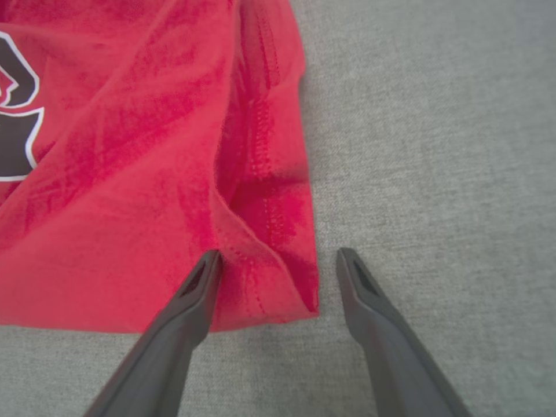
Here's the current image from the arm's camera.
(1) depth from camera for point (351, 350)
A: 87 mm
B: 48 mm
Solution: A: 87 mm
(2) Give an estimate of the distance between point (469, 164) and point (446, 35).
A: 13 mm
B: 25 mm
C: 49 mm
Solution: C: 49 mm
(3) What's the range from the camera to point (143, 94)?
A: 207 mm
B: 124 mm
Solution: B: 124 mm
